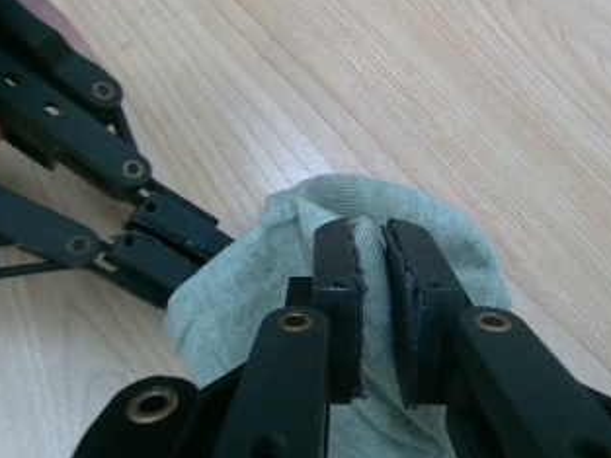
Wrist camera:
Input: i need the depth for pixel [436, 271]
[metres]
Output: 0.078 metres
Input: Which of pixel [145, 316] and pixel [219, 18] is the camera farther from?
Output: pixel [219, 18]
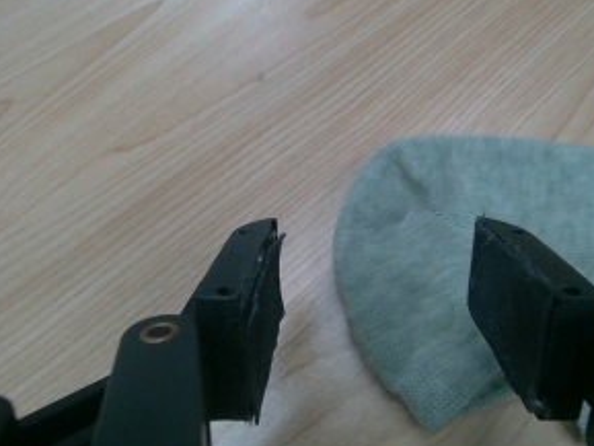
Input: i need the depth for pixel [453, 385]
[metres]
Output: 0.113 metres
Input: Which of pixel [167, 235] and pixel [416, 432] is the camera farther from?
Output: pixel [167, 235]
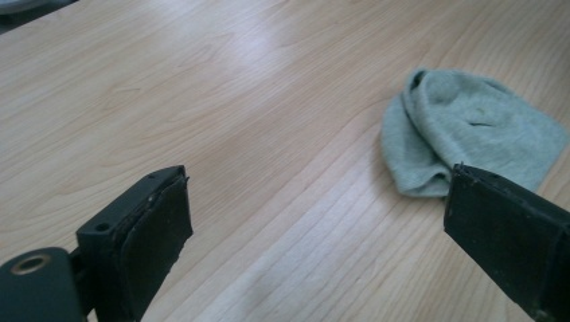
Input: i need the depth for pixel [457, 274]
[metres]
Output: 0.146 metres
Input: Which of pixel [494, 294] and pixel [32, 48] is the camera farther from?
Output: pixel [32, 48]
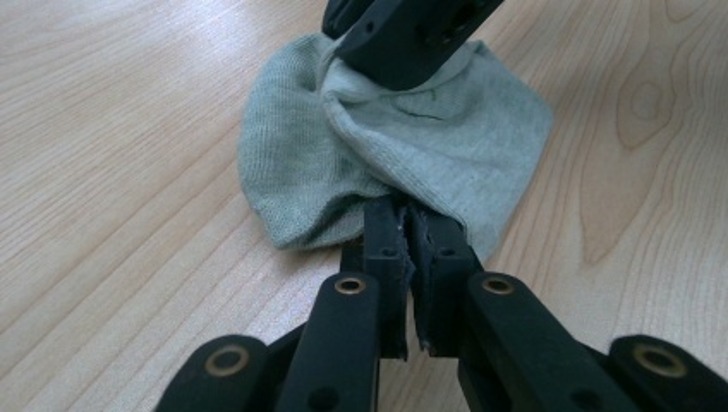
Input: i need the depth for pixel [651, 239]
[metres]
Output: 0.127 metres
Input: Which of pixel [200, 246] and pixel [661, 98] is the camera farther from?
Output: pixel [661, 98]
